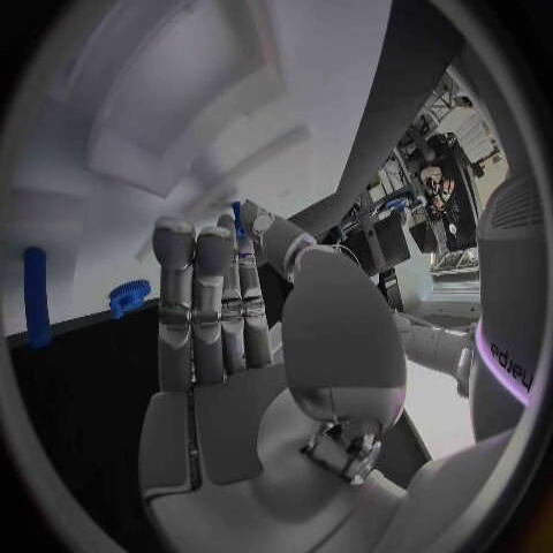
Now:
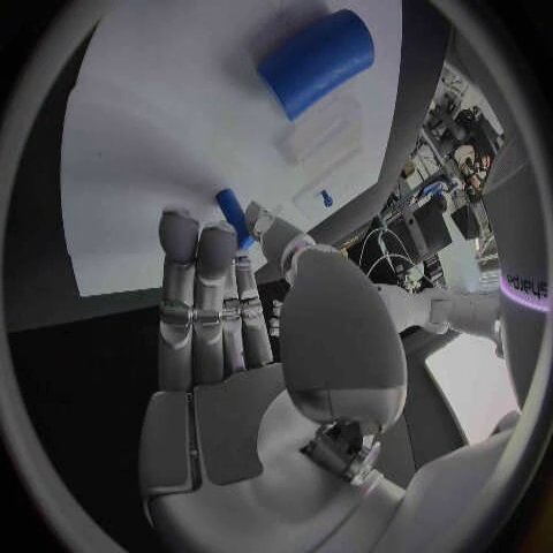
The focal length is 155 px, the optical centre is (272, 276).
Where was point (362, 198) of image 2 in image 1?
[316, 208]
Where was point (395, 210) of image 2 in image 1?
[356, 220]
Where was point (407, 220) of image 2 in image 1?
[366, 231]
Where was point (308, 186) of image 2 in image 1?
[205, 192]
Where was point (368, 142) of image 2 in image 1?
[323, 120]
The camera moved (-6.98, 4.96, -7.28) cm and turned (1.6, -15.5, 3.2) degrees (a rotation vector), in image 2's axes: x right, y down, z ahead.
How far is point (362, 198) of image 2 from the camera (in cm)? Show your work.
Same point in image 1: (316, 208)
Lens distortion: too large to triangulate
Estimated depth ≈ 33.3 cm
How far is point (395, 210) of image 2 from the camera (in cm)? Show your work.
Same point in image 1: (356, 220)
Lens distortion: too large to triangulate
Estimated depth ≈ 90.7 cm
